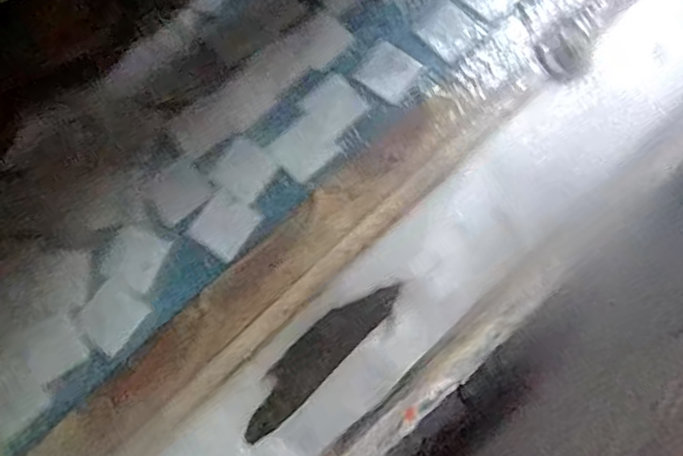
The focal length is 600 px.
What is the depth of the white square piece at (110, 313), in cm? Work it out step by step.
Edges: (131, 293), (91, 344)
True size ≈ 5.5 cm
Apparent size = √((131 − 91)² + (344 − 293)²) = 65 px
Depth = focal length × true size / apparent size = 600 × 5.5 / 65 = 50.8 cm
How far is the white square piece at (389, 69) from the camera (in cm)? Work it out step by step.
Edges: (366, 55), (413, 88)
True size ≈ 5.3 cm
Apparent size = √((413 − 366)² + (88 − 55)²) = 57 px
Depth = focal length × true size / apparent size = 600 × 5.3 / 57 = 55.8 cm
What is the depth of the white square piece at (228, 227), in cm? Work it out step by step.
Edges: (251, 204), (211, 254)
True size ≈ 5.6 cm
Apparent size = √((251 − 211)² + (254 − 204)²) = 64 px
Depth = focal length × true size / apparent size = 600 × 5.6 / 64 = 52.5 cm
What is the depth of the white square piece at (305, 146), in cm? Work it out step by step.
Edges: (288, 176), (340, 130)
True size ≈ 6.2 cm
Apparent size = √((340 − 288)² + (176 − 130)²) = 69 px
Depth = focal length × true size / apparent size = 600 × 6.2 / 69 = 53.9 cm
